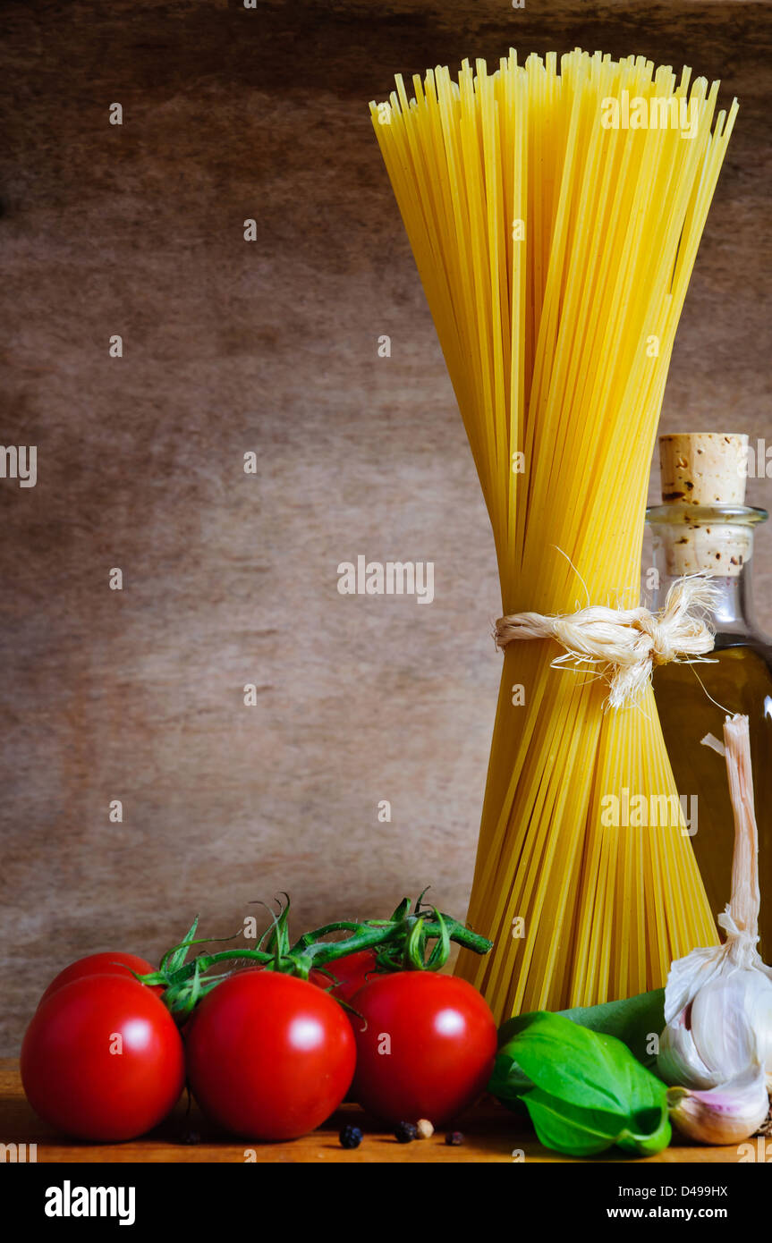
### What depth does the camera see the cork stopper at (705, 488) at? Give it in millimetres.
487 millimetres

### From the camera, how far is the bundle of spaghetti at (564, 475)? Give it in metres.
0.466 metres

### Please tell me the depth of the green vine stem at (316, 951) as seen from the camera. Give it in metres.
0.434 metres

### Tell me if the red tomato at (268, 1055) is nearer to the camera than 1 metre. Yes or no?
Yes

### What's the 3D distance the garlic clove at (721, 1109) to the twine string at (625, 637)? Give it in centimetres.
12.2 centimetres

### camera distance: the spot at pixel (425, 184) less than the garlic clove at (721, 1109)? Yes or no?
No

